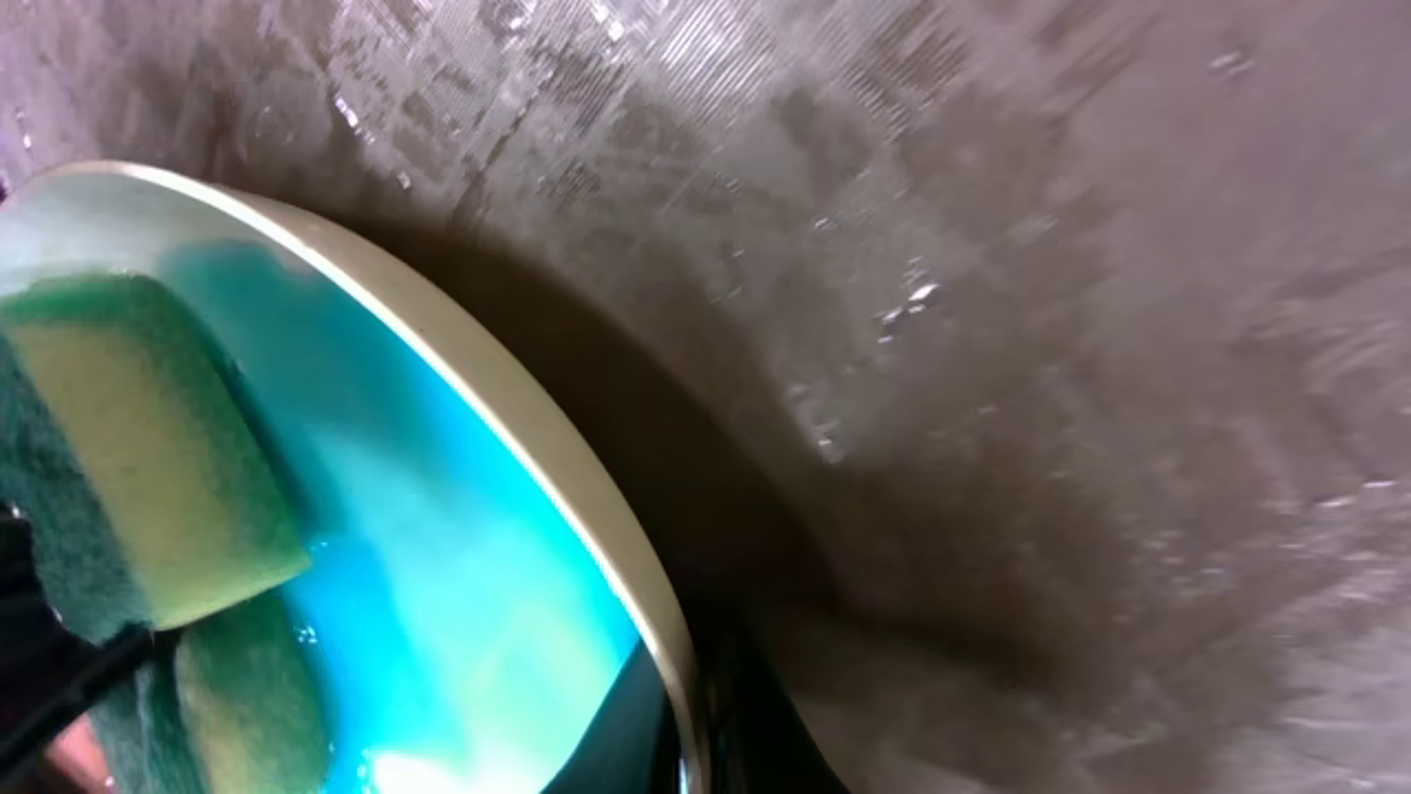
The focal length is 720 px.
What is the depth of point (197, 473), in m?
0.12
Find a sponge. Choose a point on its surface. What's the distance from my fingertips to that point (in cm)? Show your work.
Where the fingertips would meet: at (697, 657), depth ≈ 9.5 cm
Sponge: at (188, 543), depth ≈ 12.1 cm
Forward = object depth - fingertip depth = 12.1 - 9.5 = 2.6 cm
Right of the fingertips ≈ -8.7 cm
Down from the fingertips ≈ -0.9 cm
Total distance = √(forward² + right² + down²) = √(2.6² + (-8.7)² + (-0.9)²) = 9.1 cm
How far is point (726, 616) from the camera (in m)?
0.09
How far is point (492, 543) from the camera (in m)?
0.11
